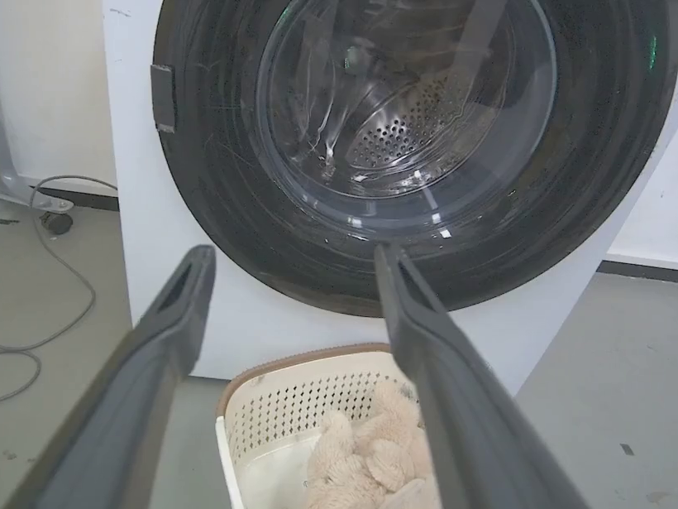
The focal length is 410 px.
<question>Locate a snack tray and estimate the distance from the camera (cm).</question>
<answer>No snack tray in view.</answer>
